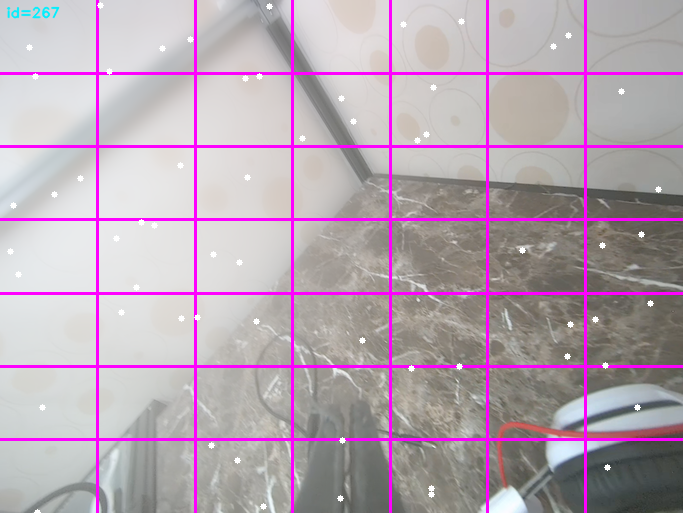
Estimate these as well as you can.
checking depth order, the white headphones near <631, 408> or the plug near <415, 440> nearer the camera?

the white headphones

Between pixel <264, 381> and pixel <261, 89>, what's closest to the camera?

pixel <264, 381>

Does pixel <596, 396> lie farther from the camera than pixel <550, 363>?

no

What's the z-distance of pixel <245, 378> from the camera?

532 millimetres

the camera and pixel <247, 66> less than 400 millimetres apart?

no

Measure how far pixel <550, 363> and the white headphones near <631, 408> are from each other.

122 millimetres

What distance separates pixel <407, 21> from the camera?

411 millimetres

